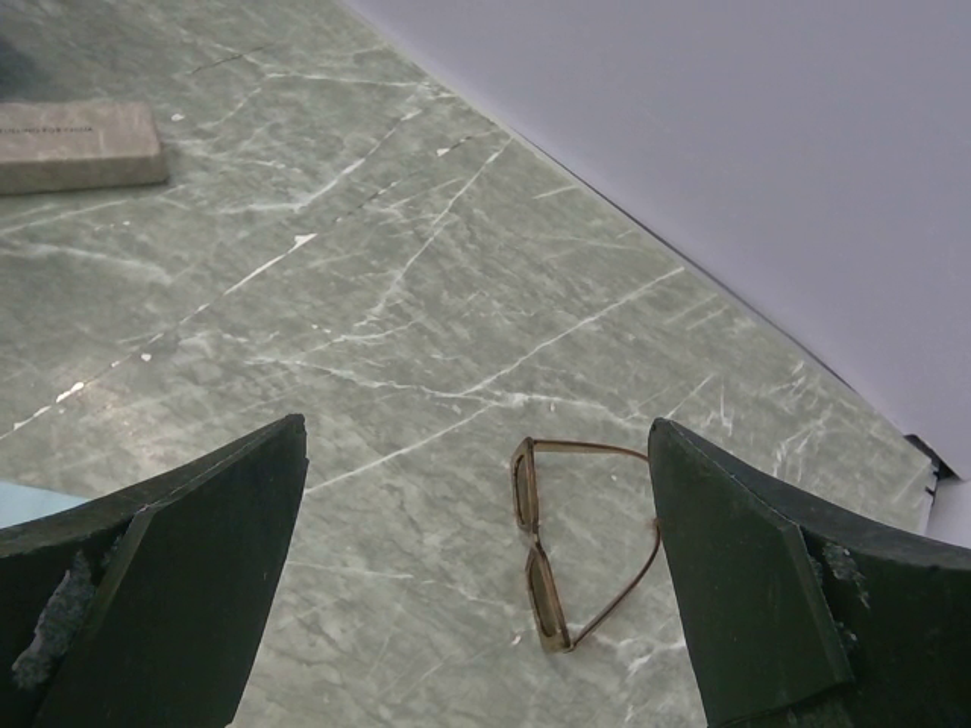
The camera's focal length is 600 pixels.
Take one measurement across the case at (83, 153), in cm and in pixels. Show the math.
Real size ≈ 7.4 cm
Edge pixels: (81, 100), (85, 188)
Size in the image = √((85 - 81)² + (188 - 100)²) = 88 px
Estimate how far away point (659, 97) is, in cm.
58.3
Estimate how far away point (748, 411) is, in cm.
57.3
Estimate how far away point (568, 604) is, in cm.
42.8
